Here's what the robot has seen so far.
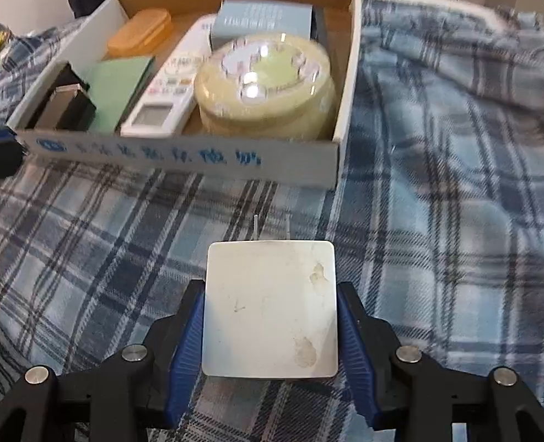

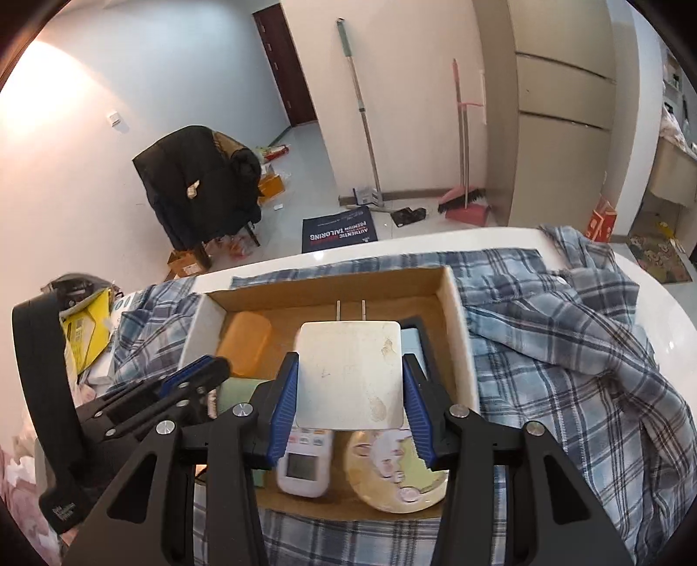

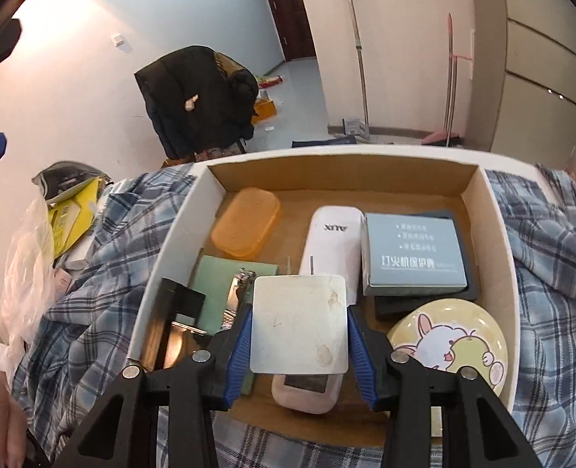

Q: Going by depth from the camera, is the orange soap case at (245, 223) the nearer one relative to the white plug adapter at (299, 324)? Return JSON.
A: {"value": false}
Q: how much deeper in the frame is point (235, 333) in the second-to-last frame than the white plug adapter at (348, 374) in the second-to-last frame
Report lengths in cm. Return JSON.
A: {"value_cm": 13}
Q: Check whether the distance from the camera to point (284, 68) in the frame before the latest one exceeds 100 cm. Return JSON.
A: {"value": true}
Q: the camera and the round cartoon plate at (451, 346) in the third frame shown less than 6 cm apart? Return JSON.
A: {"value": false}
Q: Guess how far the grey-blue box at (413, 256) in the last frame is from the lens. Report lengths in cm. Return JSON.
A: {"value_cm": 12}
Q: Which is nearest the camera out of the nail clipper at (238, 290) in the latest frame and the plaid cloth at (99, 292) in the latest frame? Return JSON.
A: {"value": "nail clipper"}
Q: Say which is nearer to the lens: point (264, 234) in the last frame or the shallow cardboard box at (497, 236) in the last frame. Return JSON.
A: {"value": "shallow cardboard box at (497, 236) in the last frame"}
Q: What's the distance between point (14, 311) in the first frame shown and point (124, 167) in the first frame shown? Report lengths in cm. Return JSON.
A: {"value_cm": 12}
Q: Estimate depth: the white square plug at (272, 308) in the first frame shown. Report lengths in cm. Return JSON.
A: {"value_cm": 11}
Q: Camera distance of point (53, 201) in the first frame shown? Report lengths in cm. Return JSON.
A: {"value_cm": 20}
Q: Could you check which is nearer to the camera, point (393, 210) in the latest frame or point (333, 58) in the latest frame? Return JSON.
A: {"value": "point (393, 210) in the latest frame"}
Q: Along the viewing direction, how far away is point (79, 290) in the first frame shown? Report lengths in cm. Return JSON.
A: {"value_cm": 16}
